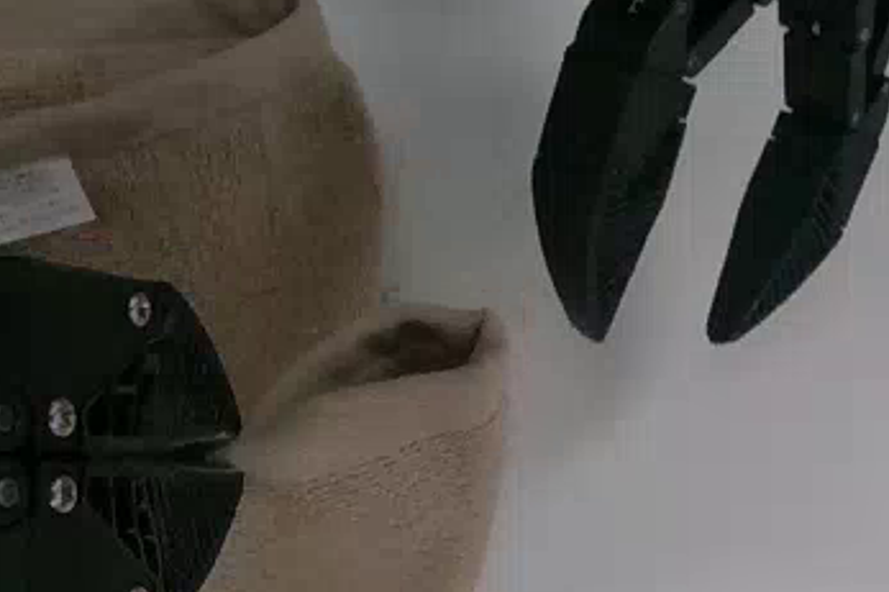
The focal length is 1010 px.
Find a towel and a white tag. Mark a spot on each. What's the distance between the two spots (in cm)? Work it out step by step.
Towel: at (201, 108), depth ≈ 28.2 cm
White tag: at (26, 201), depth ≈ 25.9 cm
Gap across the image ≈ 4.8 cm
Depth gap = 28.2 - 25.9 = 2.3 cm
Distance = √(gap across the image² + depth gap²) = √(4.8² + 2.3²) = 5.3 cm
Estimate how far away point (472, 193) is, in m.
0.36
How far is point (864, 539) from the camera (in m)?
0.48
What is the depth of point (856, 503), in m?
0.48
